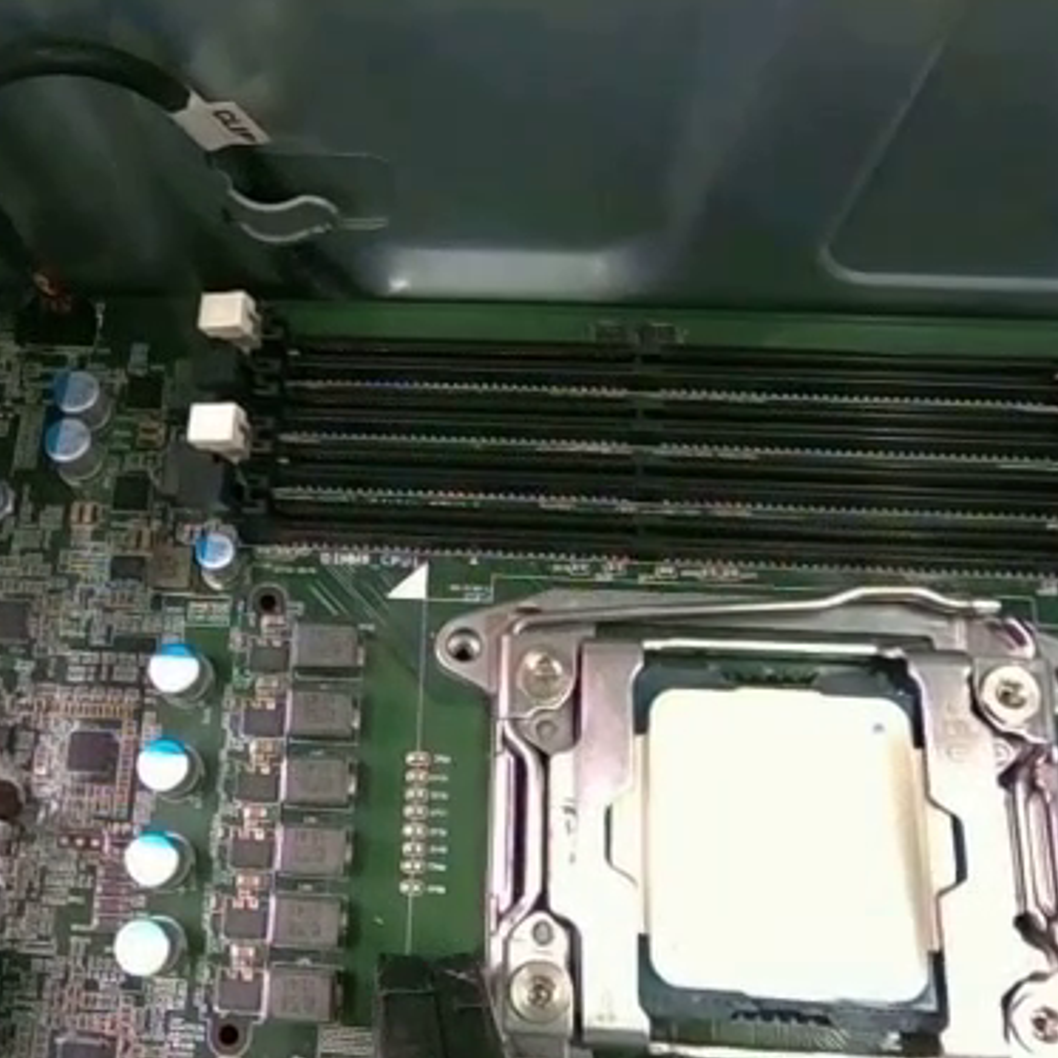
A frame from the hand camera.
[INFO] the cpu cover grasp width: 4.0 cm.
